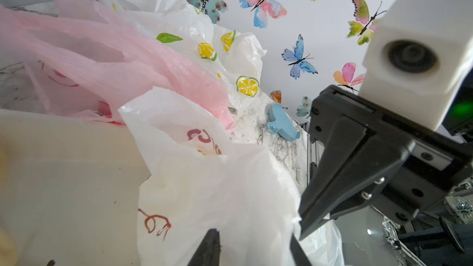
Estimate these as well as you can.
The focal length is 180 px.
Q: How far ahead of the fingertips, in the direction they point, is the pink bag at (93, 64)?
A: 4.9 in
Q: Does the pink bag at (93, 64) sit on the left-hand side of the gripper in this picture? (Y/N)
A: Y
